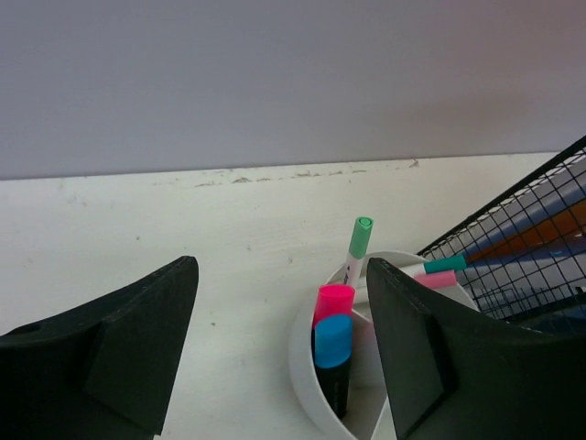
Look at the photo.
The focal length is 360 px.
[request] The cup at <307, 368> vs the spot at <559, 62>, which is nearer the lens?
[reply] the cup at <307, 368>
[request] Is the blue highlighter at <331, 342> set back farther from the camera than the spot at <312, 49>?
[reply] nope
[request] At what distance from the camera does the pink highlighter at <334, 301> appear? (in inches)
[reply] 9.4in
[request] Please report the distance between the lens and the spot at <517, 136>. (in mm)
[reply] 487mm
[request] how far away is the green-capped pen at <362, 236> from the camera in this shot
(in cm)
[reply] 24.5cm
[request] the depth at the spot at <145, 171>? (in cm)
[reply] 37.1cm
